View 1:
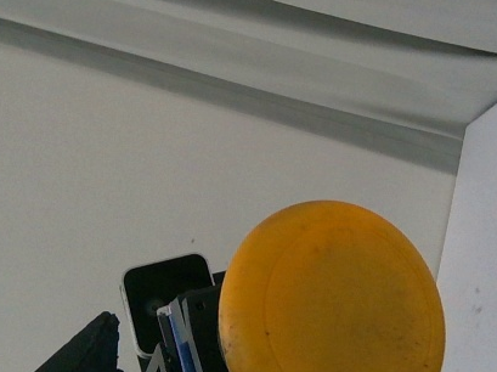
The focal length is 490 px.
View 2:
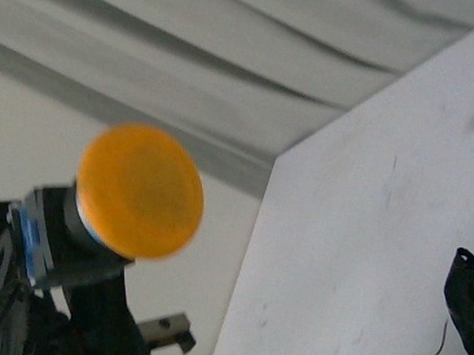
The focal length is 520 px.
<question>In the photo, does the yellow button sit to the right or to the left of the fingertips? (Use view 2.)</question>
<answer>Left</answer>
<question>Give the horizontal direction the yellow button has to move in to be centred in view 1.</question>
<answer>Left</answer>
